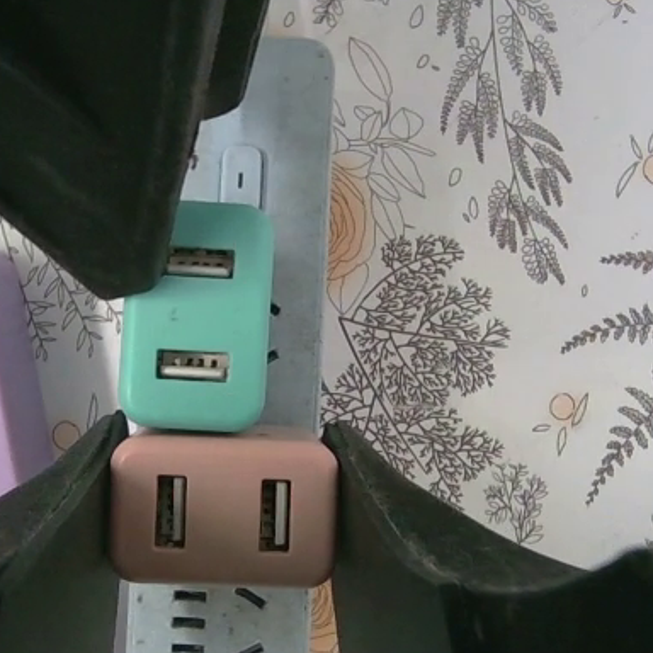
Counting pixel rows from the top of the image, which of the grey power strip or the plug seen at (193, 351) has the lower row index? Answer: the grey power strip
If only the left half of the picture were blacked out, would the plug be mostly blacked out too? Answer: yes
